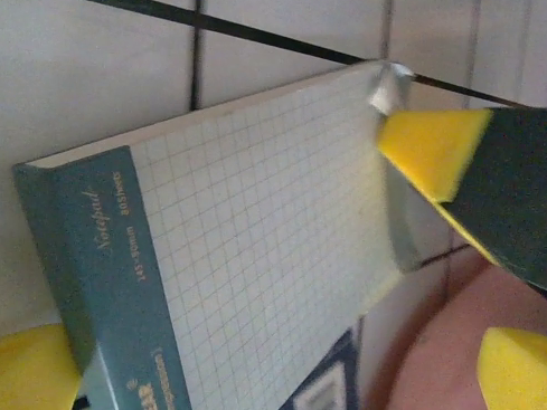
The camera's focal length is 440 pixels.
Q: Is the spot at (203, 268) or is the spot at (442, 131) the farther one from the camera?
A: spot at (442, 131)
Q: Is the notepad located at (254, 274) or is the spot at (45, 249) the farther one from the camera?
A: notepad located at (254, 274)
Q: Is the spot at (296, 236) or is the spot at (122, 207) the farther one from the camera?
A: spot at (296, 236)
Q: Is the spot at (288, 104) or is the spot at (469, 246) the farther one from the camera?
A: spot at (469, 246)
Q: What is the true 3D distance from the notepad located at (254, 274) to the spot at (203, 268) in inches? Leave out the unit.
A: 0.8
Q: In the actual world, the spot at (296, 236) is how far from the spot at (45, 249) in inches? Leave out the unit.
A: 2.9
